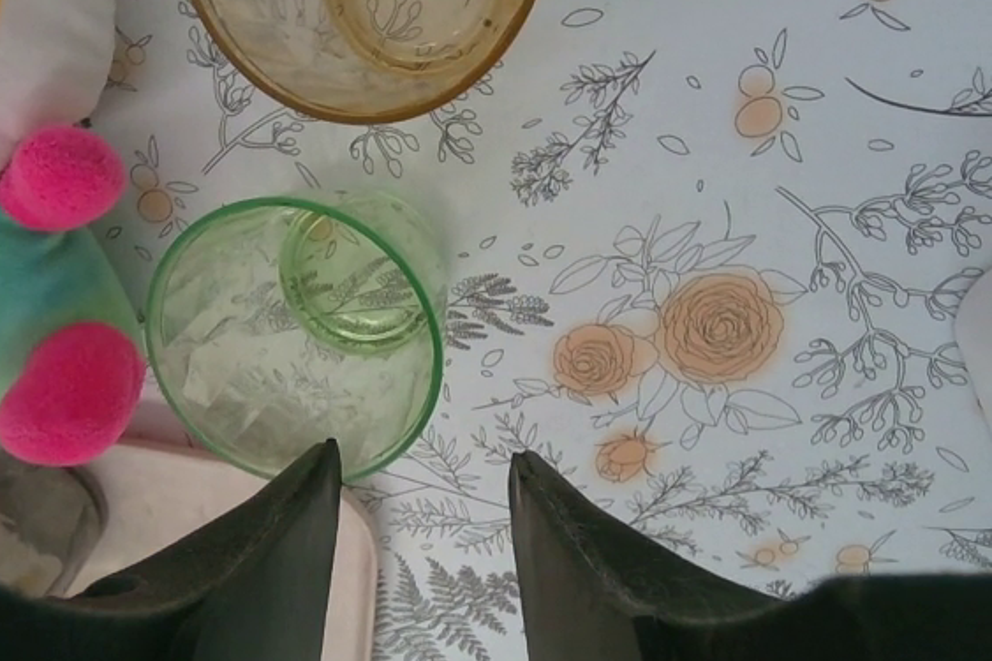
[request] Pushing the tray at x=184, y=490 from its left side in the image, would it travel toward the edge or the middle of the photo?
Options: the middle | the edge
[reply] the middle
[request] To move the tray at x=184, y=490 away from the middle of the image, do I slide it right or left?
Options: left | right
[reply] left
